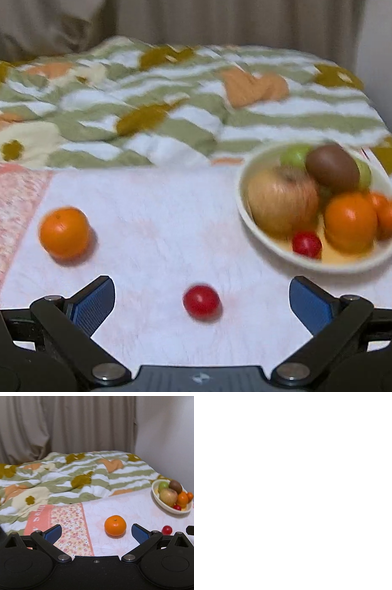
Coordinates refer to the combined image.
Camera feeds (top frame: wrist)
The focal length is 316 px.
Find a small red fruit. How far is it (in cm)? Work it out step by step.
Pixel: (201, 301)
Opposite edges: (183, 303), (221, 303)
Size in pixels = 221 − 183 = 38 px
True size ≈ 3.3 cm
Depth = focal length × true size ÷ size in pixels = 316 × 3.3 ÷ 38 = 27.4 cm
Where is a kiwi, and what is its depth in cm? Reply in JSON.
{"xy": [332, 168], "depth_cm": 29.2}
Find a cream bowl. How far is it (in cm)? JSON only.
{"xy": [280, 248], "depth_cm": 27.7}
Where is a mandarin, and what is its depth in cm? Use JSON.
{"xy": [64, 232], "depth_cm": 29.3}
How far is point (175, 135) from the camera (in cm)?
68.8
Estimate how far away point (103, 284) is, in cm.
11.9
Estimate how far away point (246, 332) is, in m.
0.259
